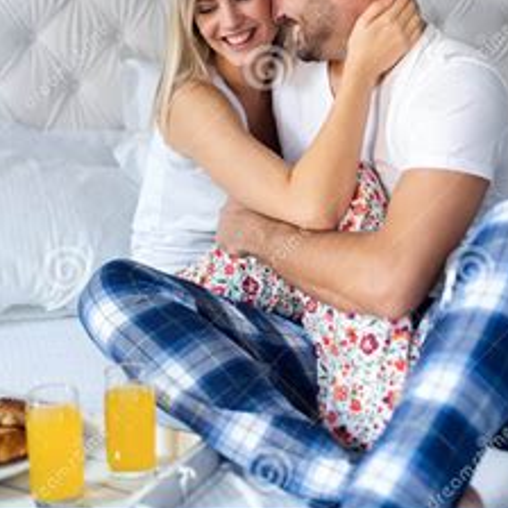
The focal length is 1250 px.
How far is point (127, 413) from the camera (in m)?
1.29
